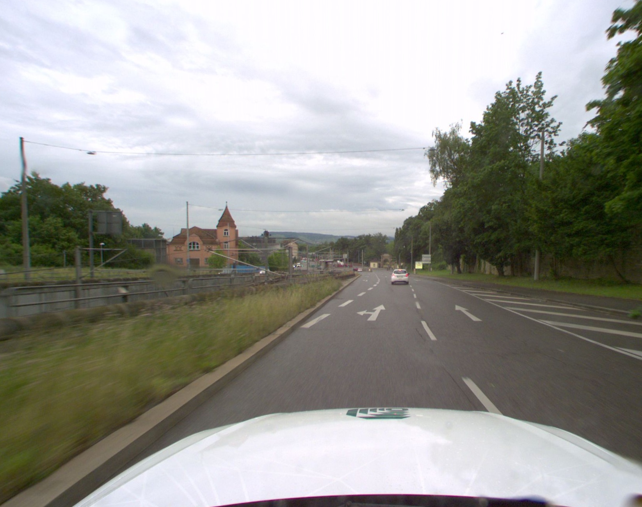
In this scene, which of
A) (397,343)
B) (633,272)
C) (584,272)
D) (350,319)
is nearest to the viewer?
(397,343)

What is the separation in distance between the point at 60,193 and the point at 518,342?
7028 cm

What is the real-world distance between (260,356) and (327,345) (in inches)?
56.9

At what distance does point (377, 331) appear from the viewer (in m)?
9.21

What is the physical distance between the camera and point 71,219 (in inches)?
2480

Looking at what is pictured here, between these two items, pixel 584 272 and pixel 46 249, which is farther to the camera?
pixel 46 249

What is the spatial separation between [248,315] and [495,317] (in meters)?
7.42

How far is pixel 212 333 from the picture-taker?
7.03 meters

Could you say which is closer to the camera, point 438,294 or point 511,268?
point 438,294

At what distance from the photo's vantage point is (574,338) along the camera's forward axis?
24.4 ft

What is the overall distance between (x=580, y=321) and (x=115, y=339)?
1105cm

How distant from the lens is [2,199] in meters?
65.3

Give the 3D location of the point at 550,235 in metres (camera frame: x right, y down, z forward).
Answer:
(13.44, -1.06, 20.43)

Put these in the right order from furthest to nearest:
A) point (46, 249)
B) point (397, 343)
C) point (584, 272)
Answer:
point (46, 249) > point (584, 272) > point (397, 343)

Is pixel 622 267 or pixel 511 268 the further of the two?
pixel 511 268

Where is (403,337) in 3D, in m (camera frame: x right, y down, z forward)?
(1.91, 1.88, 8.32)

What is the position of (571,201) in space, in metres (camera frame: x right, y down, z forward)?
(13.59, -2.75, 18.78)

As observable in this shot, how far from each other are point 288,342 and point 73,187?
3019 inches

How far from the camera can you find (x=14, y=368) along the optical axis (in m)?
4.23

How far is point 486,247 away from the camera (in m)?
36.4

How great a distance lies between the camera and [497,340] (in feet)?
24.7

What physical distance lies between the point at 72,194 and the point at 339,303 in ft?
217

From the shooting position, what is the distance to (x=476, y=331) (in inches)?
342
